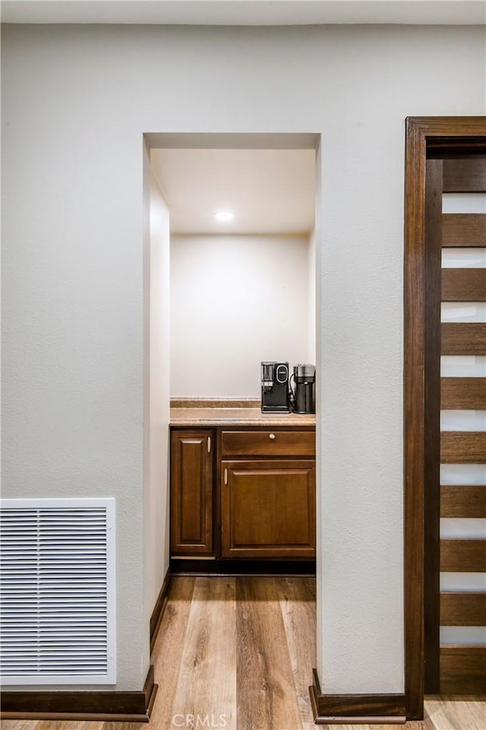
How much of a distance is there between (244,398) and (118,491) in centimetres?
221

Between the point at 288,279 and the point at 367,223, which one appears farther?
the point at 288,279

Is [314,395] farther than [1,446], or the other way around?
[314,395]

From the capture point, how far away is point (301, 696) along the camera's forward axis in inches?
79.5

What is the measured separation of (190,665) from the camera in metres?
2.23

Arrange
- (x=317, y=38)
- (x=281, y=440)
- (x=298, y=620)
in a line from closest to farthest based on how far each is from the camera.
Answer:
(x=317, y=38)
(x=298, y=620)
(x=281, y=440)

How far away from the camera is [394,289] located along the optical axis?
1.89 m

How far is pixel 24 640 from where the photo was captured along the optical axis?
1890 millimetres

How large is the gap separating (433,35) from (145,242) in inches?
53.2

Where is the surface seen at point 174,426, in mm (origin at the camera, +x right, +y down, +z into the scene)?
(-448, 401, 3203)

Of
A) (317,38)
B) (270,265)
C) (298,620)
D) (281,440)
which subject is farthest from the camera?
(270,265)

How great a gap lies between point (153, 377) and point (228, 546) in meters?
1.32

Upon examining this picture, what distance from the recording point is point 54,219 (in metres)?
1.89

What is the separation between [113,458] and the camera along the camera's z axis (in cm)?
191

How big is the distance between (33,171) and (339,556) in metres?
1.89

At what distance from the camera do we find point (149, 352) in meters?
2.07

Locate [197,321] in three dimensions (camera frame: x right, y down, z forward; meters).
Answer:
(-0.38, -0.36, 4.05)

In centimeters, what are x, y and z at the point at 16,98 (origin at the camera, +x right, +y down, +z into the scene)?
(-86, -102, 188)

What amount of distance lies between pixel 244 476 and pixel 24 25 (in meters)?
2.54

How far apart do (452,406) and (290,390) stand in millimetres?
1923

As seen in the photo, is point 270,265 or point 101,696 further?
point 270,265

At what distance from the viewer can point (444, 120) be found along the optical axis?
185 cm

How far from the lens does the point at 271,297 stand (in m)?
4.06
